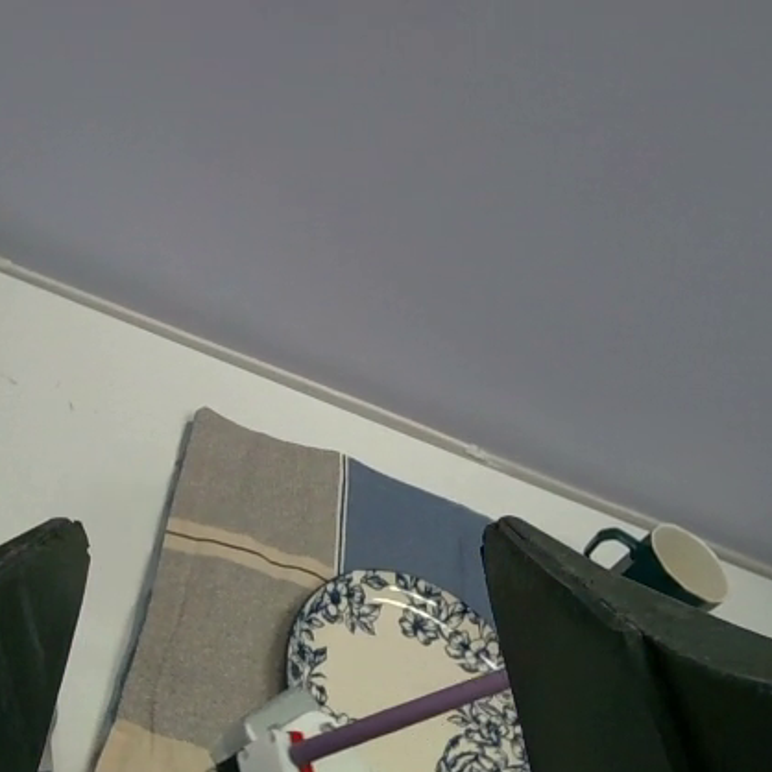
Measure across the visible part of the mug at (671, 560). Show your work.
Actual size ~ 11.5 cm
Opposite edges: (603, 530), (726, 585)
Size in pixels = sqrt((726 - 603)**2 + (585 - 530)**2) = 135 px
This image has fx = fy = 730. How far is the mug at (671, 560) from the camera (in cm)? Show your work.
Depth = focal length * actual size / size in pixels = 730 * 11.5 / 135 = 62.2 cm
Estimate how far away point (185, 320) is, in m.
0.74
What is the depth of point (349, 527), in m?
0.63
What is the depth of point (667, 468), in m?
0.83
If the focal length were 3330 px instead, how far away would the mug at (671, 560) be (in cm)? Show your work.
Depth = focal length * actual size / size in pixels = 3330 * 11.5 / 135 = 283.7 cm
